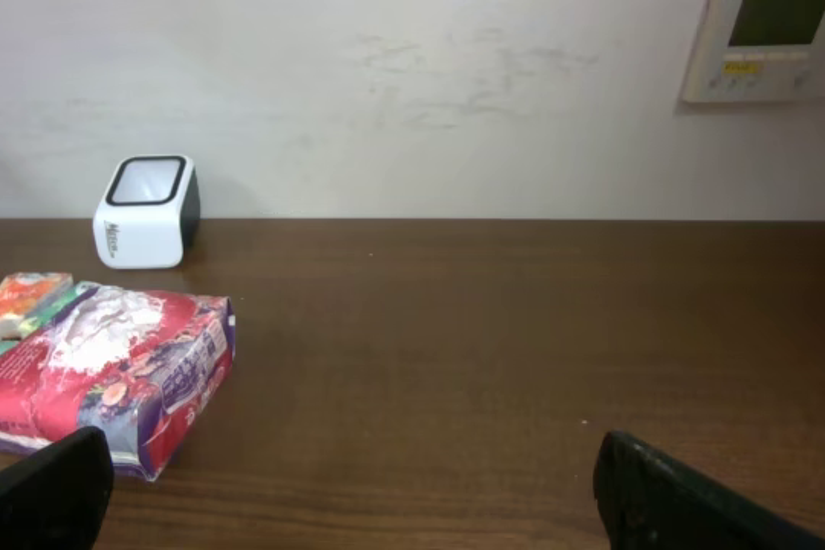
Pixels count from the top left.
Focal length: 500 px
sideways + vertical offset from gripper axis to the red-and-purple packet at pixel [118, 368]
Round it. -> 14 cm left and 10 cm down.
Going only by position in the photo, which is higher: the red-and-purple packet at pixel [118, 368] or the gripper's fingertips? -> The red-and-purple packet at pixel [118, 368].
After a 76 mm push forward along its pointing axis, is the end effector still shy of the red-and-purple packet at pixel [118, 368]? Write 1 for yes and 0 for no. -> 1
